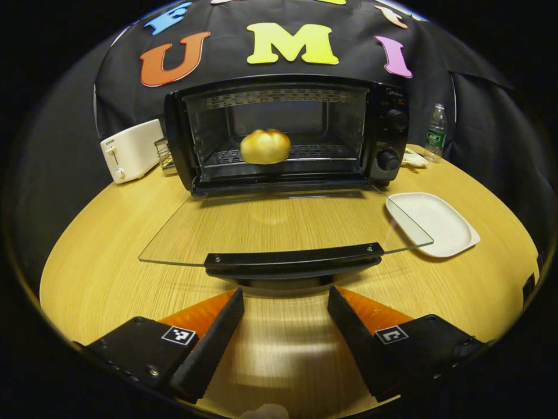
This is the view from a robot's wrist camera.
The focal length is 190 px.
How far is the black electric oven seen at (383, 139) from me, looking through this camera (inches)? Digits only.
8.0

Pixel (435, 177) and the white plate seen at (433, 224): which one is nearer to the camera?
white plate seen at (433, 224)

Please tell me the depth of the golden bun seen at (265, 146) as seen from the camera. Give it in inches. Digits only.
8.3

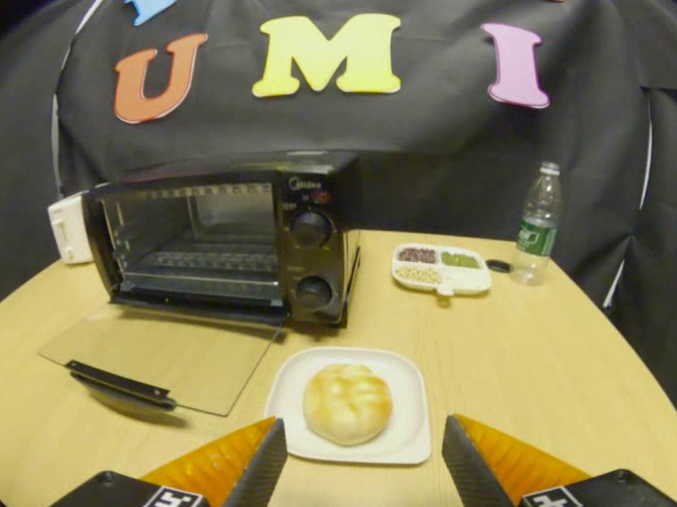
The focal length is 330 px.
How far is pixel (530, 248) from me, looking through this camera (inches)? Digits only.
17.9

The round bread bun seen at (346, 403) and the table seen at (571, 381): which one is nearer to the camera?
round bread bun

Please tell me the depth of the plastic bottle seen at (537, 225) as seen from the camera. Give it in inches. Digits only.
17.1

